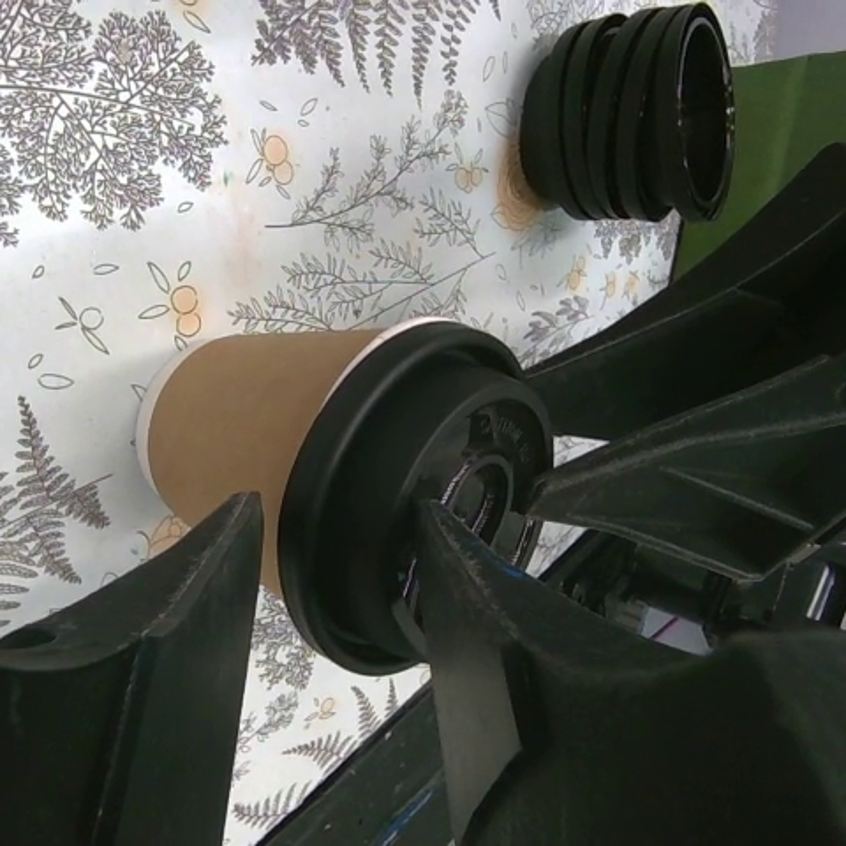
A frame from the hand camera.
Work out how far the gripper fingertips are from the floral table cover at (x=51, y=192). approximately 12 cm
